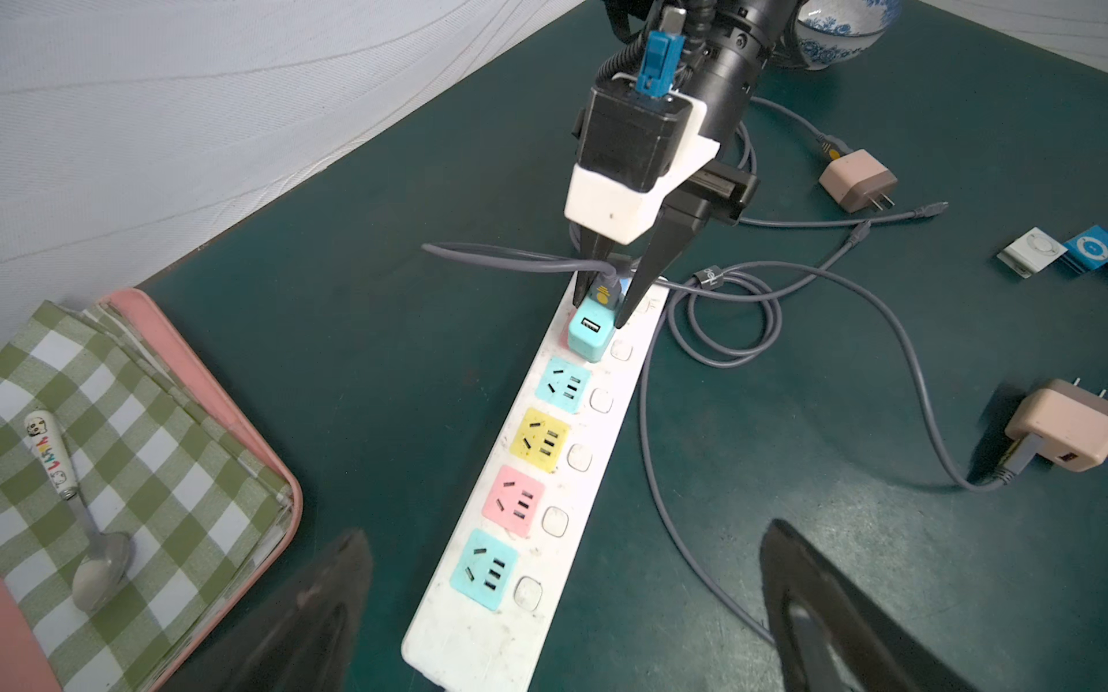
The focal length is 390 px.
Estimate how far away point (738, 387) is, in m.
0.31
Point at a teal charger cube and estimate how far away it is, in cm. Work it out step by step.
Position in the image: (594, 320)
Edge pixels: (571, 319), (611, 340)
Size in the image = √((611 - 571)² + (340 - 319)²) = 45 px
Real size ≈ 2.9 cm
Distance from the camera = focal length · real size / size in the image = 390 · 2.9 / 45 = 25.1 cm
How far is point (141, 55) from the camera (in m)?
0.31
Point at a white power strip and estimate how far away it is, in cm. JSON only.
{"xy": [475, 638], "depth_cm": 22.9}
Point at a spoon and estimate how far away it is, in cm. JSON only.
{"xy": [101, 568], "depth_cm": 26.9}
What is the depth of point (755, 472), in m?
0.29
